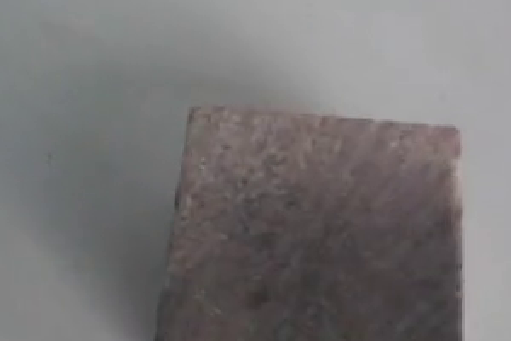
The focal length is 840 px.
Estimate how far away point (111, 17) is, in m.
0.22
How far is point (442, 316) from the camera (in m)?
0.13
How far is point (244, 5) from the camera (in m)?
0.21
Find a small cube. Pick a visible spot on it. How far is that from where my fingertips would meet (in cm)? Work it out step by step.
Where the fingertips would meet: pixel (252, 310), depth ≈ 12.0 cm
Small cube: pixel (314, 283), depth ≈ 13.0 cm
Forward = object depth − fingertip depth = 13.0 − 12.0 = 1.0 cm
Right of the fingertips ≈ 0.9 cm
Down from the fingertips ≈ -0.1 cm
Total distance = √(forward² + right² + down²) = √(1.0² + 0.9² + (-0.1)²) = 1.3 cm
